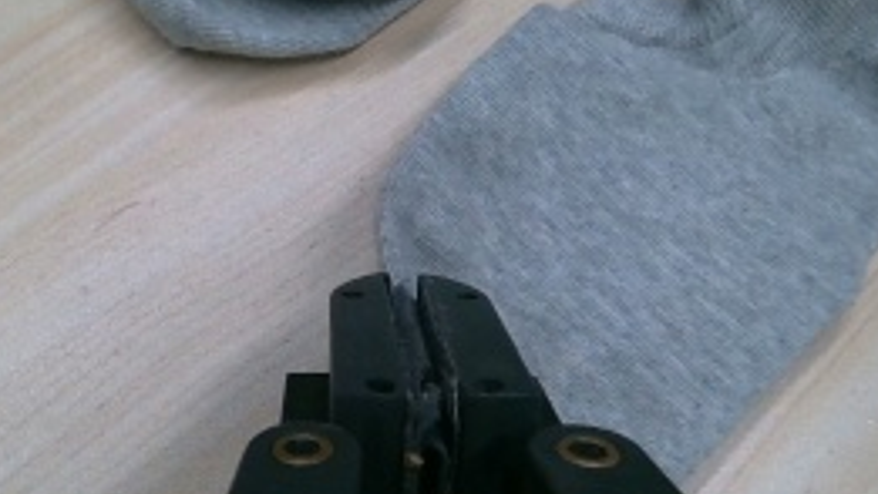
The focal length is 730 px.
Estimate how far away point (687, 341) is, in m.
0.116
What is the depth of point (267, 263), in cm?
13.4
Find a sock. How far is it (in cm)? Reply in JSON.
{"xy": [661, 173], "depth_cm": 13.3}
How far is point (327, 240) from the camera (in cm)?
13.6
